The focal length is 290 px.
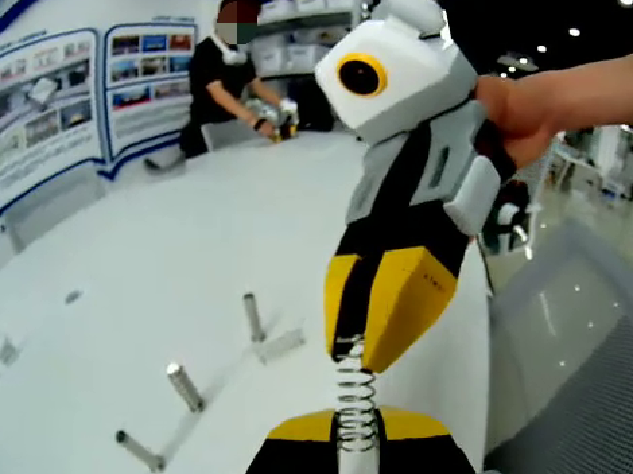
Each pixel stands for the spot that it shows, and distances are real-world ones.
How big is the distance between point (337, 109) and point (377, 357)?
13.4cm

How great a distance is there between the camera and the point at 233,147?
139.8 centimetres

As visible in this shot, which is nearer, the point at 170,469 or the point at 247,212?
the point at 170,469

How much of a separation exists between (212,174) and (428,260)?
933mm

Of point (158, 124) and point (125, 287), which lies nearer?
point (125, 287)

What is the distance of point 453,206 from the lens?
0.318ft

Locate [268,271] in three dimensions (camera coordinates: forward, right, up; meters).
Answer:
(0.396, -0.067, -0.047)

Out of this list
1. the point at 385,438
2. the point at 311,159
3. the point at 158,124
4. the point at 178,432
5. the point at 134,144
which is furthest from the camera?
the point at 158,124

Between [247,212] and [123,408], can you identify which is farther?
[247,212]

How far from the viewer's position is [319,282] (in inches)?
14.58

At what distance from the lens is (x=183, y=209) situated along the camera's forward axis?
0.63 metres

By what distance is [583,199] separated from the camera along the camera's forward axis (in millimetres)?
3137

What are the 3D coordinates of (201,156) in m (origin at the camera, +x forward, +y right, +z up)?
(1.248, -0.548, 0.390)

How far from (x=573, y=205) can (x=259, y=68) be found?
4.41 meters

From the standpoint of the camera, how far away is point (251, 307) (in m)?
0.26

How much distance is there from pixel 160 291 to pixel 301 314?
0.690 feet

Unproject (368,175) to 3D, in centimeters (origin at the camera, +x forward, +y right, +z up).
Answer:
(16.3, 3.0, 3.6)

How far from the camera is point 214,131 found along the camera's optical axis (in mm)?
1366

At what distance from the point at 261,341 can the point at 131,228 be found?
0.49 meters

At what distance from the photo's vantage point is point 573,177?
3.50 metres

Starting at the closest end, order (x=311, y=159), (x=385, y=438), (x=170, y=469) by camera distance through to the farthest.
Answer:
(x=385, y=438), (x=170, y=469), (x=311, y=159)

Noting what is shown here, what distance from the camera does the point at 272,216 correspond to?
1.863 feet

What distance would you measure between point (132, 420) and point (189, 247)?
1.056ft
